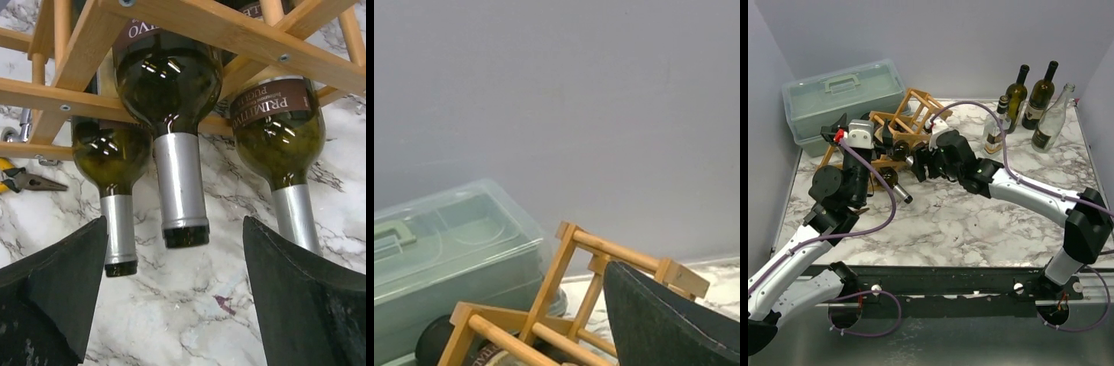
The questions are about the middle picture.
1. Report the depth value at the rack at (x=515, y=347).
a. 0.200 m
b. 0.347 m
b
2. Determine the distance from the rack at (x=515, y=347) to point (x=708, y=8).
a. 0.845 m
b. 0.292 m
c. 0.496 m
c
3. Depth of point (x=401, y=53) from the viewer?
a. 1.151 m
b. 0.575 m
b
4. is point (x=738, y=313) closer than 0.36 m to the camera
a. No
b. Yes
a
5. Camera-to-point (x=708, y=8) range?
a. 1.100 m
b. 0.622 m
c. 1.947 m
b
6. What's the z-distance of point (x=399, y=140) from the camera?
a. 0.623 m
b. 1.001 m
c. 0.388 m
a
7. What's nearer the camera in this picture, point (x=378, y=55) or point (x=489, y=362)?
a. point (x=489, y=362)
b. point (x=378, y=55)
a
